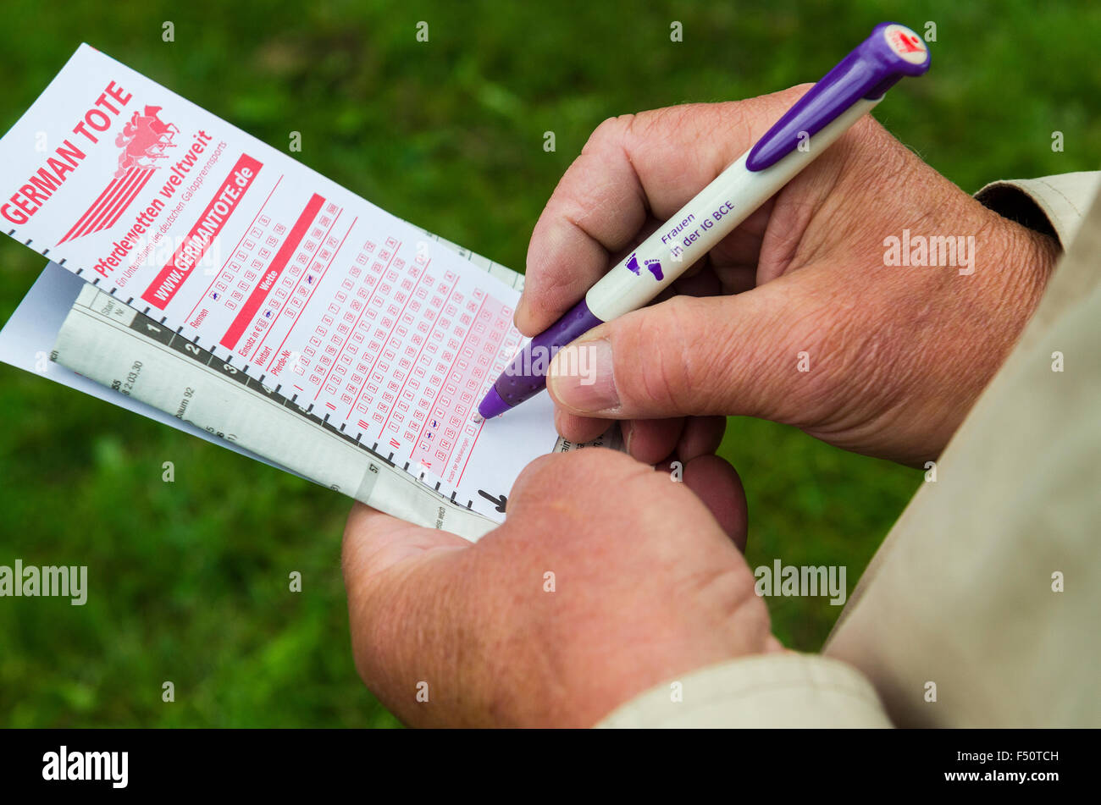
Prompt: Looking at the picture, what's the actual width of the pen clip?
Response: roughly 0.3in

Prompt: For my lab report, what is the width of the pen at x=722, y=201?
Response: roughly 0.5in

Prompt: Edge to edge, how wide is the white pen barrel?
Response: roughly 0.5in

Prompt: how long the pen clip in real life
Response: roughly 1.9in

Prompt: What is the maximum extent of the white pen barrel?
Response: roughly 3.5in

